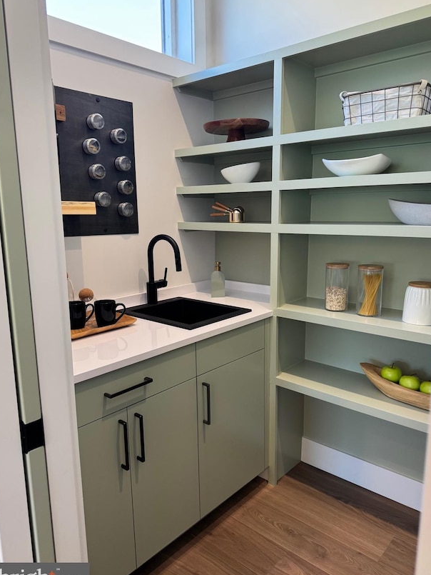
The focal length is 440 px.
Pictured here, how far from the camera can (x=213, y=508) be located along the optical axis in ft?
6.51

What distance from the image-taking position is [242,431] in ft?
6.87

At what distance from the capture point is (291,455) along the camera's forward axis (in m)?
2.42

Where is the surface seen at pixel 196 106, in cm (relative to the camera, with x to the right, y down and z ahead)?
(-11, -104, 253)

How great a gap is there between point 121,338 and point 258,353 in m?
0.71

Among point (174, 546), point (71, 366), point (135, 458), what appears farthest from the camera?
point (174, 546)

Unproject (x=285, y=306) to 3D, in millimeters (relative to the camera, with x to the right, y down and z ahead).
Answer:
(353, 93, 2184)

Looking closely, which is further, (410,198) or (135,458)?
(410,198)

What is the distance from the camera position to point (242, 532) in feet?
6.48

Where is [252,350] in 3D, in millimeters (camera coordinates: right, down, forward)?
(177, 302, 2092)

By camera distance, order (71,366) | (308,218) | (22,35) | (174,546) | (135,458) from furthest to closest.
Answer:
(308,218) > (174,546) > (135,458) > (71,366) > (22,35)

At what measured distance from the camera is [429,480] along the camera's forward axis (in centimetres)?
34

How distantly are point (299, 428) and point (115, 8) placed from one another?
2405 mm

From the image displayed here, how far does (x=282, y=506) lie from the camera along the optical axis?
7.02 feet

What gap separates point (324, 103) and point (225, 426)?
1642 mm

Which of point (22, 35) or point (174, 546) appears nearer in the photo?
point (22, 35)

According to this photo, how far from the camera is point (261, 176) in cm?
243

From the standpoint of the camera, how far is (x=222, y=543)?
191 centimetres

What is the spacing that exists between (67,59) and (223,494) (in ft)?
6.83

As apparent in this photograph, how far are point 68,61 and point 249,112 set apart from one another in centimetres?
99

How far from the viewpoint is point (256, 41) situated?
2.37 metres

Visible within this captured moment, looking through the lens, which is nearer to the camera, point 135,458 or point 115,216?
point 135,458

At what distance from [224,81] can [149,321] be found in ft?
4.39
